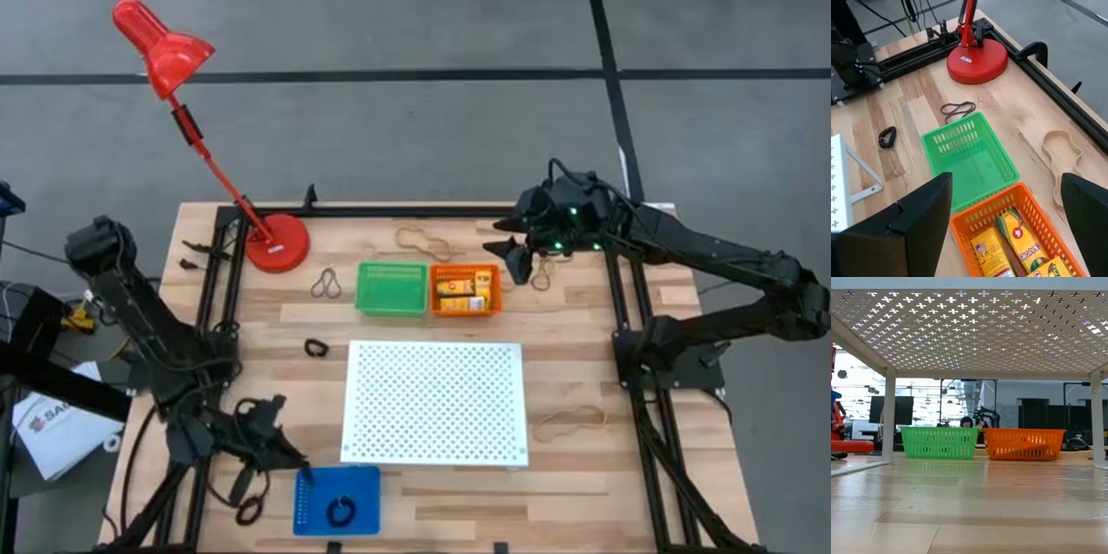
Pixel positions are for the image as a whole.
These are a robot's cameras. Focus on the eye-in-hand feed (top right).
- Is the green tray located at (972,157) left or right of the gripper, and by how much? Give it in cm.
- Left: 3.2 centimeters
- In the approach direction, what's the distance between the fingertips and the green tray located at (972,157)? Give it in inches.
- Approx. 12.4 inches
